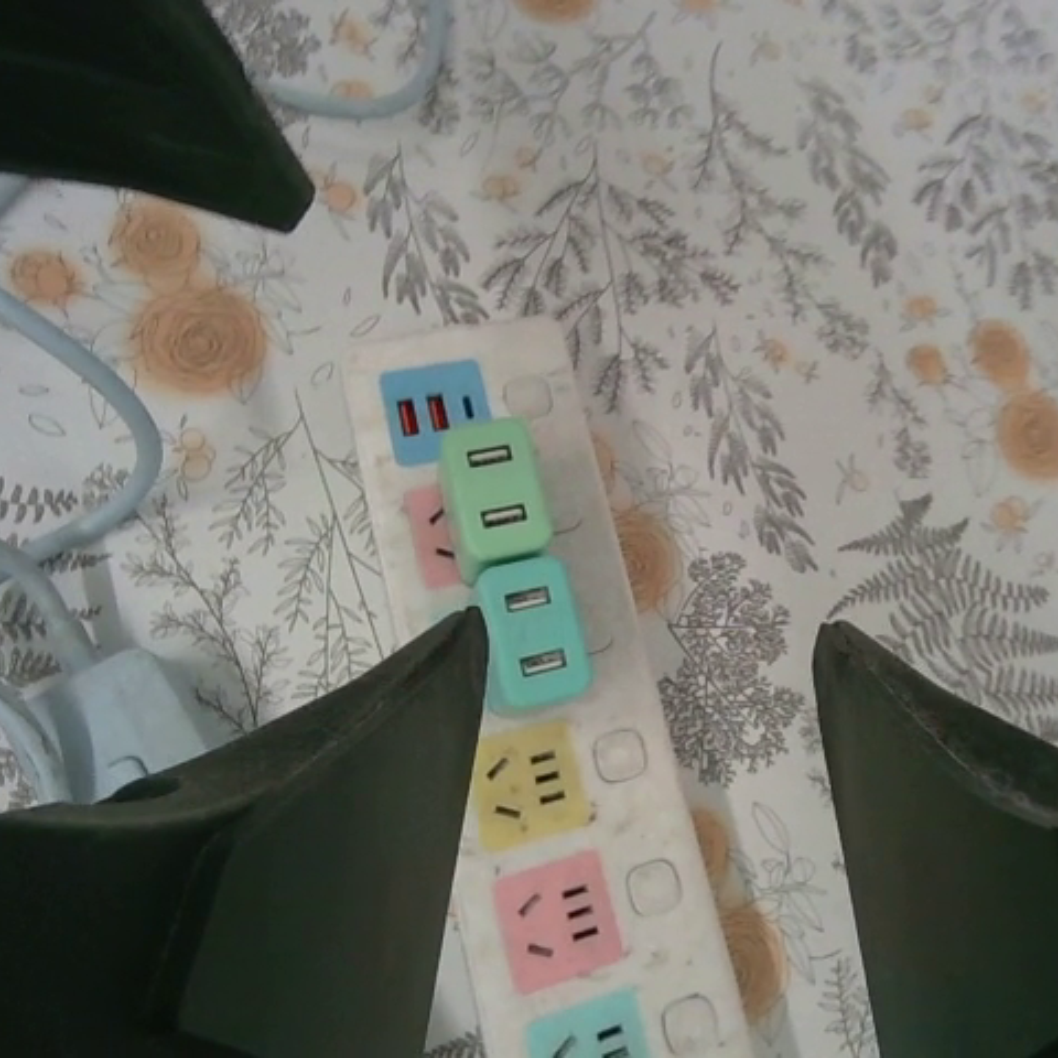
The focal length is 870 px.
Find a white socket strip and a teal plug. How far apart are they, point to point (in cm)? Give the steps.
White socket strip: at (677, 968), depth ≈ 26.8 cm
Teal plug: at (494, 505), depth ≈ 24.3 cm
Offset across the image ≈ 15.2 cm
Depth offset = 26.8 − 24.3 = 2.5 cm
Distance = √(offset across the image² + depth offset²) = √(15.2² + 2.5²) = 15.4 cm
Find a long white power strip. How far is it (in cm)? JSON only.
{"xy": [583, 902], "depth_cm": 26.6}
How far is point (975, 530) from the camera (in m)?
0.36
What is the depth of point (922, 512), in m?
0.36
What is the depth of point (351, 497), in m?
0.31
